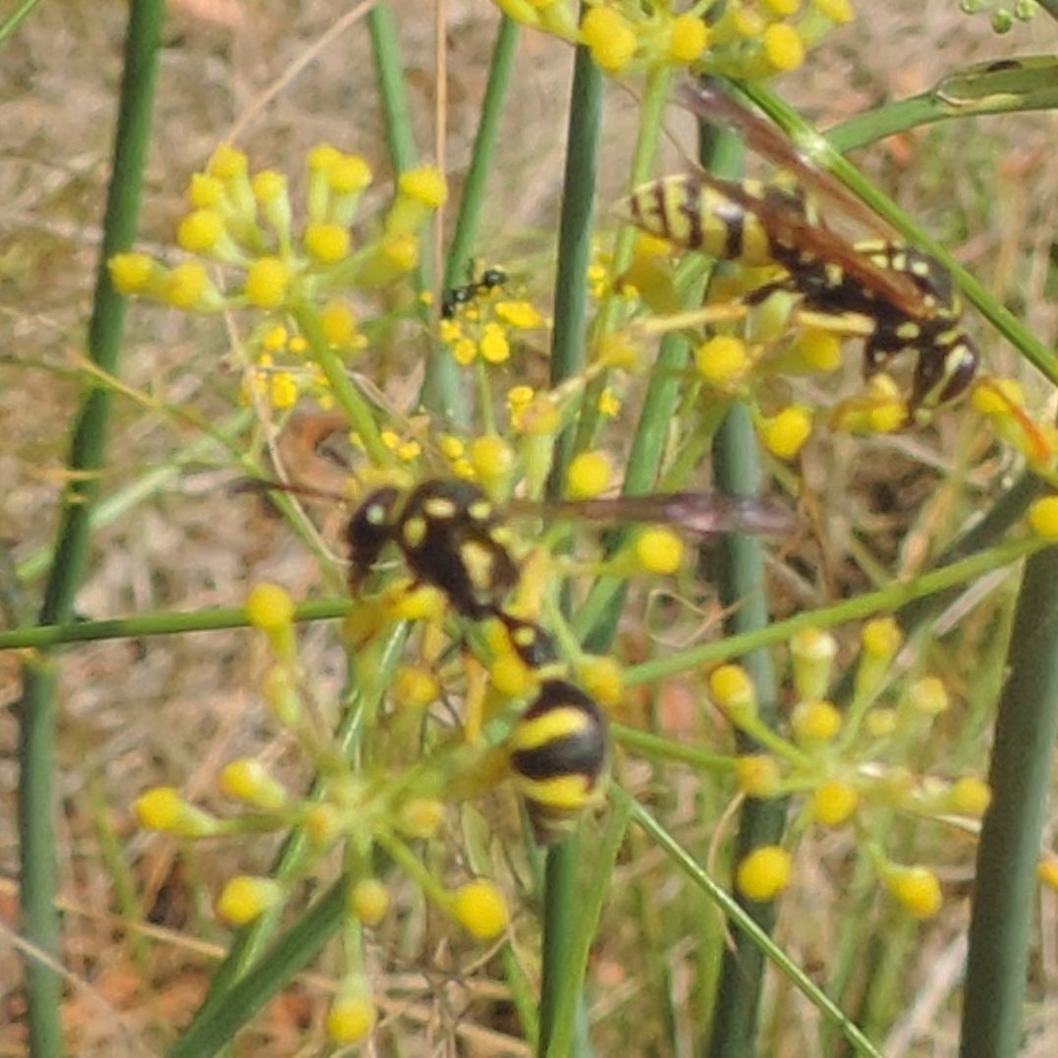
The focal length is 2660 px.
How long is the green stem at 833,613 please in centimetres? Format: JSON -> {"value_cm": 1.6}
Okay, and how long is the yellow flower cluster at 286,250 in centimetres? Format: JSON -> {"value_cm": 1.3}
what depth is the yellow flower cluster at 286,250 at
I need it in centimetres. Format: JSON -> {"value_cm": 10.1}
